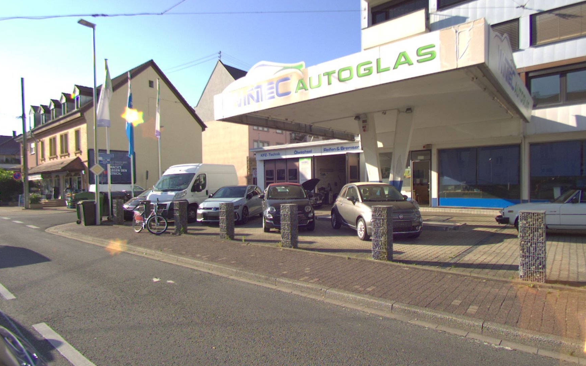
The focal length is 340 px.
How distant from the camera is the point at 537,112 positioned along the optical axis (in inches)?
524

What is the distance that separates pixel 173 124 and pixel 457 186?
88.7 feet

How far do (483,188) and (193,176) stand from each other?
1309 centimetres

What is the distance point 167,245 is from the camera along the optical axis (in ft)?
29.3

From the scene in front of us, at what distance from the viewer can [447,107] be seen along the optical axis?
38.1 feet

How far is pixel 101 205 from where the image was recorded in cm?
1646

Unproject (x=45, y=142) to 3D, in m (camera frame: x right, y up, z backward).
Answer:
(-25.45, 4.05, -34.58)

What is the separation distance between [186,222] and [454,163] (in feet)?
40.9

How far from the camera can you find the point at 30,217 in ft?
68.9

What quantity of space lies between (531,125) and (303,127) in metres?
9.14

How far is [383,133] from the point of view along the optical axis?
17434 mm

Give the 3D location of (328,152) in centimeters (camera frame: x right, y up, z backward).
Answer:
(226, 184, -2106)

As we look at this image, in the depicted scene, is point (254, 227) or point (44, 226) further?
point (44, 226)

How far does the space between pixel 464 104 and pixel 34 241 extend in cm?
1473

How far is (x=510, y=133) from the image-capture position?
14.0 m

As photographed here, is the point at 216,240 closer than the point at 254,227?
Yes

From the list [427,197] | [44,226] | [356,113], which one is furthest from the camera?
[427,197]

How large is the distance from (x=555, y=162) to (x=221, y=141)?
37.1 meters

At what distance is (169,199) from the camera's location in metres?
13.1

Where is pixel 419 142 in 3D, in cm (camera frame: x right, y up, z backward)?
(614, 192, -1631)

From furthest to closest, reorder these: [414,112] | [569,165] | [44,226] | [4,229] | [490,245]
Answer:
[44,226], [4,229], [569,165], [414,112], [490,245]

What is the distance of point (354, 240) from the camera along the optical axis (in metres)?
8.79

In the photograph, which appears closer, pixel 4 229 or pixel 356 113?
pixel 356 113
